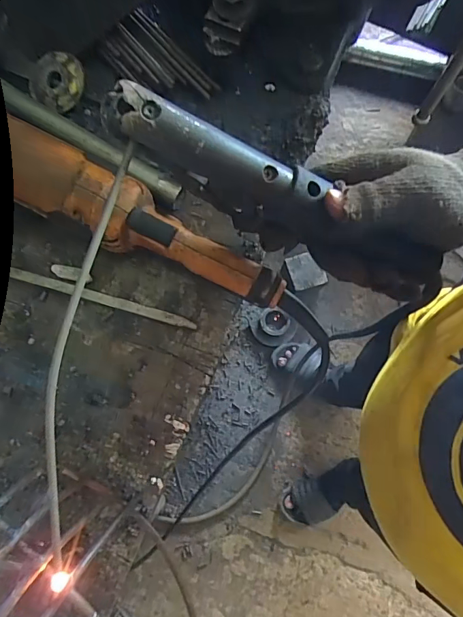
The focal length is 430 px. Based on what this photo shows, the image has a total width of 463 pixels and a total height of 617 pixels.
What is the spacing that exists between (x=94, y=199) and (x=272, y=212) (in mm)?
139

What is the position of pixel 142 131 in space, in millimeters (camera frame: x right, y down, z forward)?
(-45, -89, 214)

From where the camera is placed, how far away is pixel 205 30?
35.4 cm

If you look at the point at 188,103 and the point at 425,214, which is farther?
the point at 188,103

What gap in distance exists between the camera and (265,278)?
0.321m

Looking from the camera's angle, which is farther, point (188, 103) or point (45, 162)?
point (188, 103)

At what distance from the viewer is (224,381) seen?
1.203 m

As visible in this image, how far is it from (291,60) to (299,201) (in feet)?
0.702

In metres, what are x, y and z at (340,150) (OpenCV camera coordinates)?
(0.343, -0.501, 1.345)

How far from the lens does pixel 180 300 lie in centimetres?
36.7

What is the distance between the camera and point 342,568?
1.112 m

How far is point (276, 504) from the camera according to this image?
1138 mm

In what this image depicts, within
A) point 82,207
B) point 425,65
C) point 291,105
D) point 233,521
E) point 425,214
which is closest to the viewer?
point 425,214

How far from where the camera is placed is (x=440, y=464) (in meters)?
0.253

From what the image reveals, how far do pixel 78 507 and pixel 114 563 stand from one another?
4.8 centimetres

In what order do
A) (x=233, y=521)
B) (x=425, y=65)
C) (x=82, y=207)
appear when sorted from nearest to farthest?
(x=82, y=207), (x=233, y=521), (x=425, y=65)

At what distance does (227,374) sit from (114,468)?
882mm

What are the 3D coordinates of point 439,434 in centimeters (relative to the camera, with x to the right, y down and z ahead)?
(12.6, 7.6, 25.7)

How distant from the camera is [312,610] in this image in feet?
3.583

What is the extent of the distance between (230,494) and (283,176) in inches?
42.05

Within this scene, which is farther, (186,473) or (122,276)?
(186,473)

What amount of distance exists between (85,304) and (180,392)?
11.1 cm

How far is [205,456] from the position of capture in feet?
3.814
